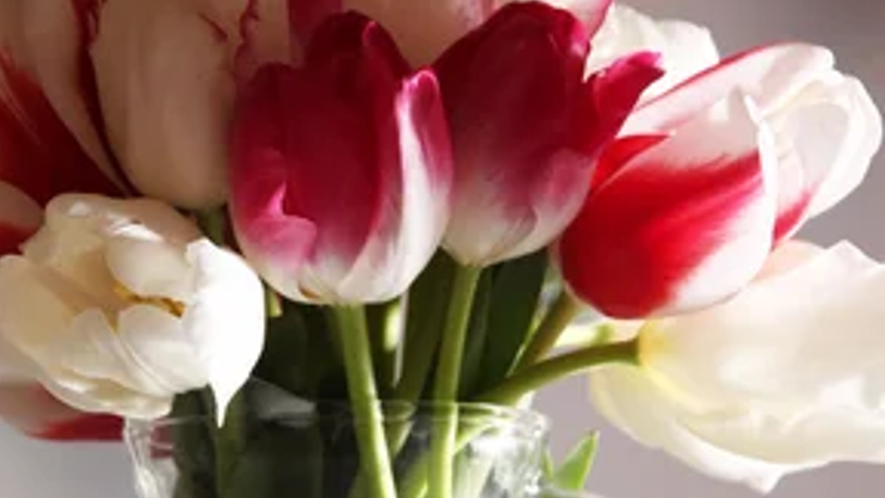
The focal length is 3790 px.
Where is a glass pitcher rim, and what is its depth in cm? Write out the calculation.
Location: (345, 413)
Edges: (127, 419), (545, 416)
Span in the image = √((545 - 127)² + (419 - 416)²) = 418 px
True span ≈ 9.8 cm
Depth = focal length · true span / span in the image = 3790 · 9.8 / 418 = 88.9 cm
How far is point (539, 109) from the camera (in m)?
0.844
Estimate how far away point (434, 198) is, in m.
0.837
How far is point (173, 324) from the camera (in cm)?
81.8
